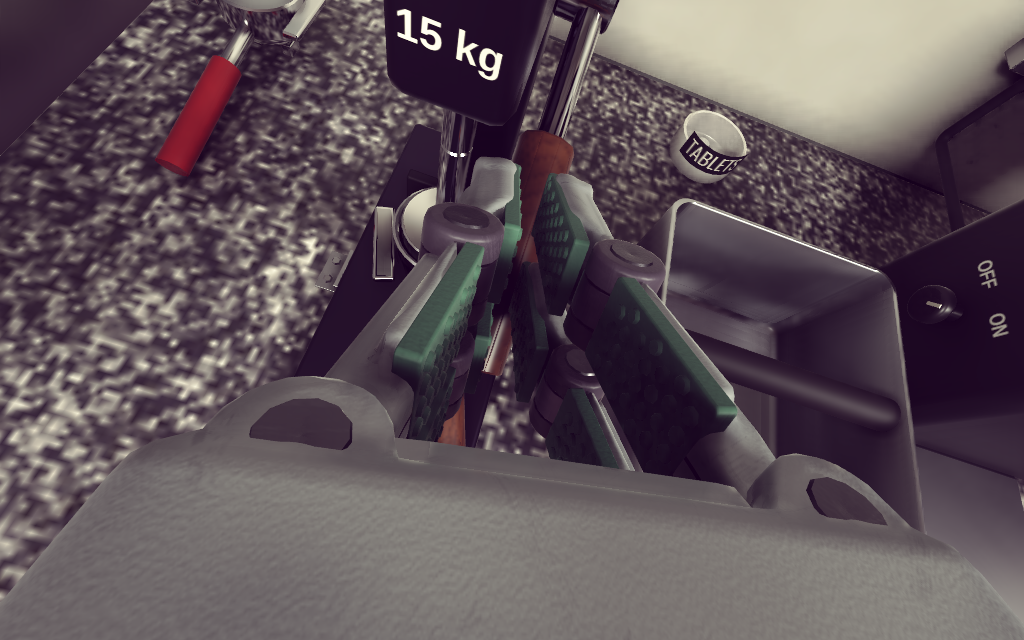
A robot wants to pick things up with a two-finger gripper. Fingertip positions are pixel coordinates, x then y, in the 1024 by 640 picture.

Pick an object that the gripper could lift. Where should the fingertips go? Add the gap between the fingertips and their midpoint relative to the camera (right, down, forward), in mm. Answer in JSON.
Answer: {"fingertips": [[668, 124], [736, 178]], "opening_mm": 90, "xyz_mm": [198, -175, 454]}

